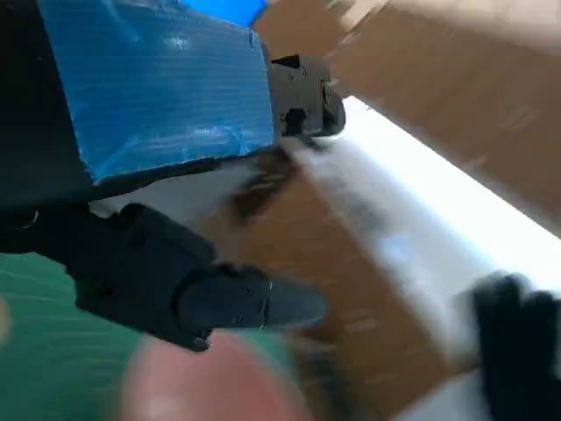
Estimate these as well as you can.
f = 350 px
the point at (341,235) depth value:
2070 millimetres
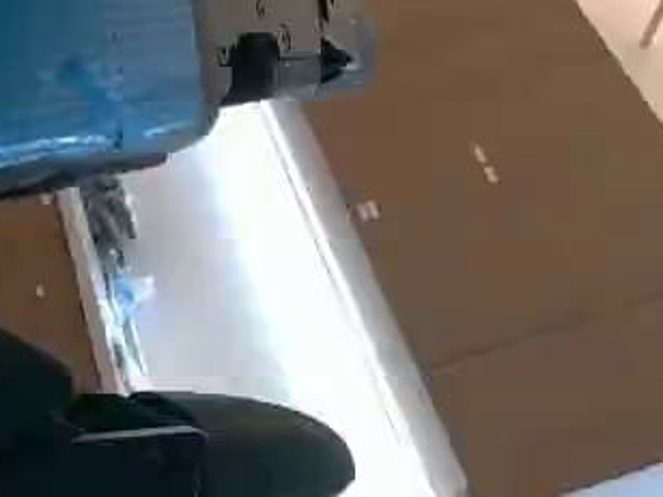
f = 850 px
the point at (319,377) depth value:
1925 millimetres
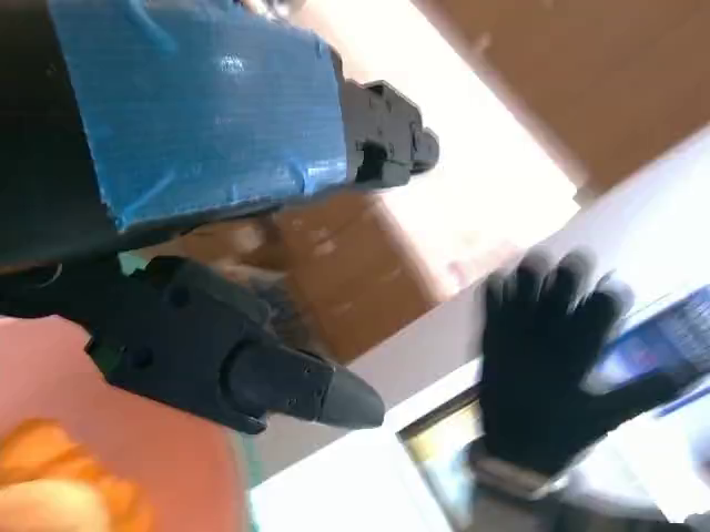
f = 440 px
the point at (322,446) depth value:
1049 millimetres
